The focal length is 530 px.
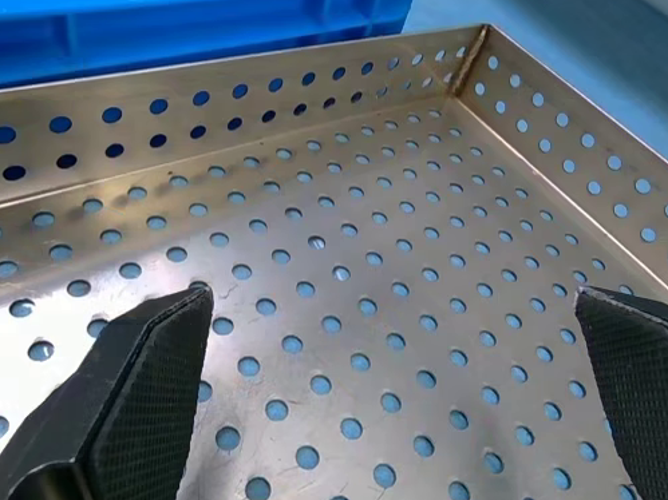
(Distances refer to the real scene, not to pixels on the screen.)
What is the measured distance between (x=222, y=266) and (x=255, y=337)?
0.03 meters

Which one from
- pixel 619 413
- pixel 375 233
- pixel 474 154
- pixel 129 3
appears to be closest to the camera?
pixel 619 413

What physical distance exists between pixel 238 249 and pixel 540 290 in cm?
11.1

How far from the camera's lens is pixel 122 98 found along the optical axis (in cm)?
15.5

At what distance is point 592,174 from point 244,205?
151mm

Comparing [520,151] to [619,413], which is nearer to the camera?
[619,413]

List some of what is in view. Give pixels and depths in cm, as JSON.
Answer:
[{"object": "blue tray", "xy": [180, 3], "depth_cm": 15.2}, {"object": "steel tray", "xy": [354, 370], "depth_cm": 15.4}]

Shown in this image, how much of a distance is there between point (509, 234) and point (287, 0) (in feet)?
0.40

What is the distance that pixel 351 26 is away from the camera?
205 millimetres

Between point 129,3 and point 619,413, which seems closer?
point 619,413

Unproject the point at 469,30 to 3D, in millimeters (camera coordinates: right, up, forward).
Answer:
(60, 98, 236)

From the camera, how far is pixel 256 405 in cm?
14.0

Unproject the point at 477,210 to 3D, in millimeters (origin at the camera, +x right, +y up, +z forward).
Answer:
(59, 16, 219)

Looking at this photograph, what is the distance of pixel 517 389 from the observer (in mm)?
165

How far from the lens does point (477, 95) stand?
0.852 ft

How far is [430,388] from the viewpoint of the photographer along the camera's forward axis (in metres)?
0.16

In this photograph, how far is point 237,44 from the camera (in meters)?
0.18

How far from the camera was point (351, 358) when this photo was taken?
0.16 m
